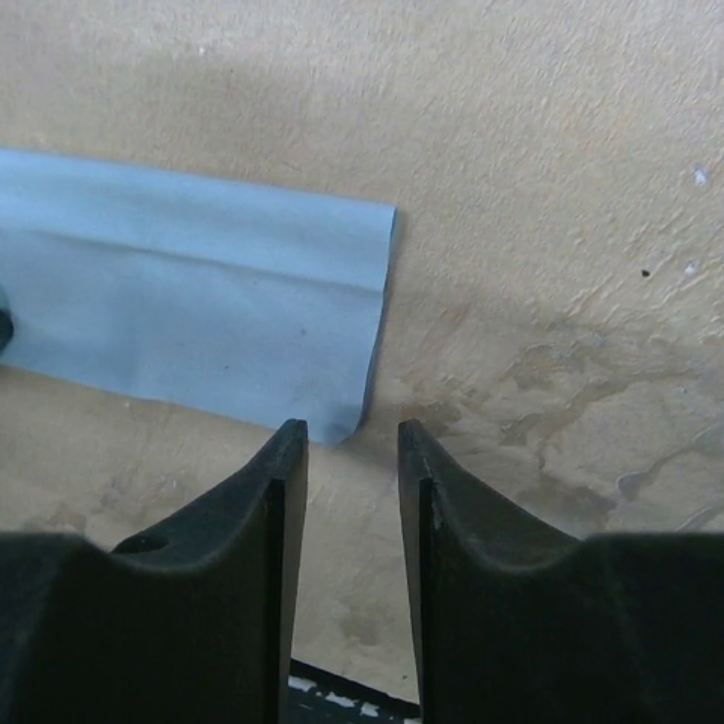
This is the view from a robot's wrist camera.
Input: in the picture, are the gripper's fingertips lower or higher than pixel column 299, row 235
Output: lower
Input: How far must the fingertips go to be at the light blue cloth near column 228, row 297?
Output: about 1.9 in
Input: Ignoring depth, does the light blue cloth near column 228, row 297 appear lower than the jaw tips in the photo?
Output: no
